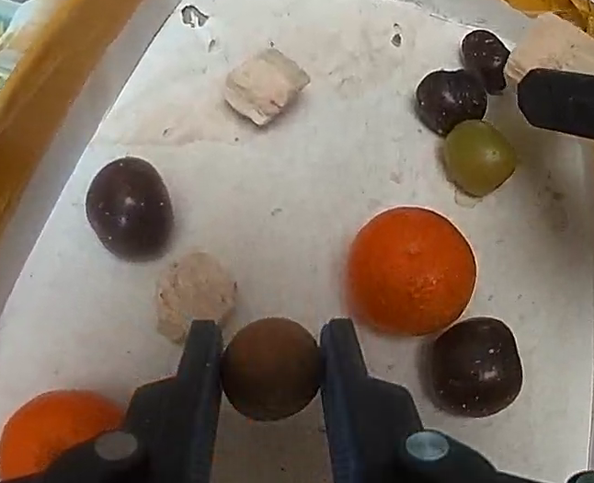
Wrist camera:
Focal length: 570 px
Give the 3D distance separating pixel (x=71, y=406) and pixel (x=281, y=446).
[a] 6 centimeters
[b] 9 centimeters
a
what is distance of pixel (x=550, y=137) to the camera
[a] 10 centimeters
[b] 21 centimeters
b
Quick one: how much further out is pixel (x=281, y=446) than pixel (x=338, y=379)?
[a] 2 centimeters
[b] 3 centimeters
[c] 4 centimeters
[d] 1 centimeter
c
Taking 40 centimeters as the threshold, is pixel (x=548, y=344) beyond it from the camera?
[a] No
[b] Yes
a
In this picture, how far from the camera is pixel (x=97, y=259)?
[a] 15 centimeters
[b] 23 centimeters
a
